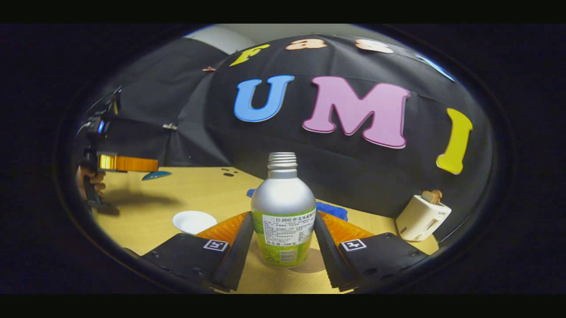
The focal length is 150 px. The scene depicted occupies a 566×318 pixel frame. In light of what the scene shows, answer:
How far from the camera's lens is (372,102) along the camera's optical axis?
37.3 centimetres

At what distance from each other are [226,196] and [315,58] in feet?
2.346

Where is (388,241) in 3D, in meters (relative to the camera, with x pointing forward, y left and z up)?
(0.061, -0.071, -0.061)

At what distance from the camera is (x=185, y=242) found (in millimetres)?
62

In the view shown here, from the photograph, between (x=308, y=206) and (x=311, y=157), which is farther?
(x=311, y=157)

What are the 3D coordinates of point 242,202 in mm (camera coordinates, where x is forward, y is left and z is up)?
(428, 135, -149)

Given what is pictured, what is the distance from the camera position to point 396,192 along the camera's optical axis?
0.390 meters

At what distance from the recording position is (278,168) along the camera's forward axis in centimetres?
13.0

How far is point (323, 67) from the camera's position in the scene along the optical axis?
42.3 cm

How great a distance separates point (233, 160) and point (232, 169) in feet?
0.197

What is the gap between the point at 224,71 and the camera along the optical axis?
0.640 metres

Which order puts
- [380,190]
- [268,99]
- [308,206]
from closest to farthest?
[308,206] < [380,190] < [268,99]

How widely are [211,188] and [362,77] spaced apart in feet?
2.433

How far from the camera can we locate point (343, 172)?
1.589ft

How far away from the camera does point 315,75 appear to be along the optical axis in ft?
1.458

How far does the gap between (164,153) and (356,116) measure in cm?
91.3

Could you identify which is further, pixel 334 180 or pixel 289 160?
pixel 334 180

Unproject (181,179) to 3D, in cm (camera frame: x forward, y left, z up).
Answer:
(46.2, 42.3, -7.9)

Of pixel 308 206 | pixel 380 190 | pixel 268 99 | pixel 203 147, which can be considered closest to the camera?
pixel 308 206

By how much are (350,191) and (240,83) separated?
75.7cm

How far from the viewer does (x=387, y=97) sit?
34.1 cm

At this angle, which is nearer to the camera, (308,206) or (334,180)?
(308,206)

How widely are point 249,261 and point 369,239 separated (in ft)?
0.655
